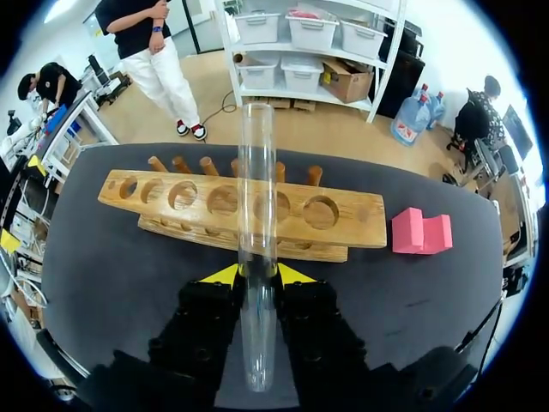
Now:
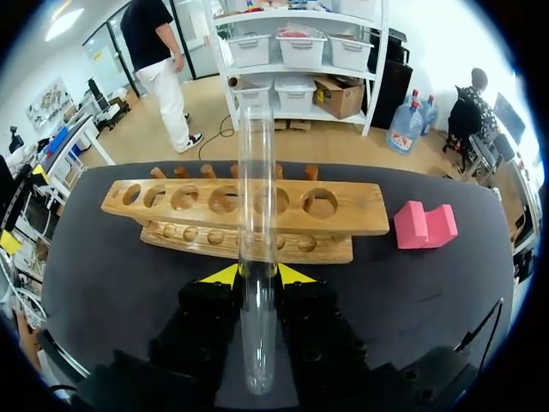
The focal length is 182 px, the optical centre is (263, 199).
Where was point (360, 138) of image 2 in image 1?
[365, 124]
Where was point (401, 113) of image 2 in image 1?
[408, 105]
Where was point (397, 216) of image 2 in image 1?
[395, 220]
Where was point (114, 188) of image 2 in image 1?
[110, 178]
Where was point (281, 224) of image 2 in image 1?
[281, 233]
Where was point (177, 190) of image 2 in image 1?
[175, 186]
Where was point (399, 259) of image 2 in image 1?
[393, 262]
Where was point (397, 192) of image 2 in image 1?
[398, 194]
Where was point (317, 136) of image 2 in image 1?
[321, 118]
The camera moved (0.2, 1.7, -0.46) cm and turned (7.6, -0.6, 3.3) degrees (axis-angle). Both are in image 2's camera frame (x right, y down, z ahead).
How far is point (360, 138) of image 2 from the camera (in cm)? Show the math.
Match in image 1: (365, 124)
Lens distortion: too large to triangulate
Depth ≈ 133.7 cm
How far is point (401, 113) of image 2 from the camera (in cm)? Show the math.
Match in image 1: (408, 105)
Lens distortion: too large to triangulate
Depth ≈ 100.2 cm
